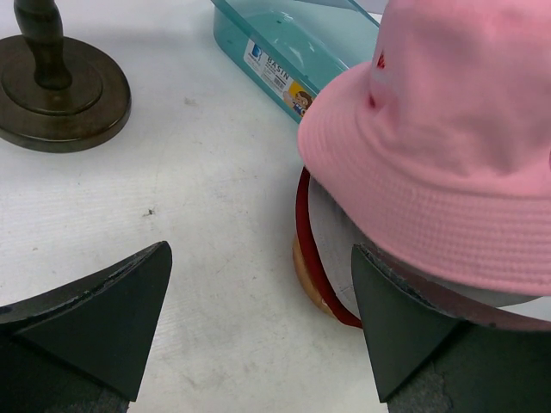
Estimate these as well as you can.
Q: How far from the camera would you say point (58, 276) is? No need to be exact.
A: 12 inches, roughly.
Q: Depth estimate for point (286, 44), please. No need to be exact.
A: That's 23 inches.
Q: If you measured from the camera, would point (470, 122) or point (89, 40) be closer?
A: Should be point (470, 122).
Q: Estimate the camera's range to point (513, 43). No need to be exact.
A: I'd estimate 6 inches.
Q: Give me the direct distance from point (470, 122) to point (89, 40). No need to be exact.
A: About 18 inches.
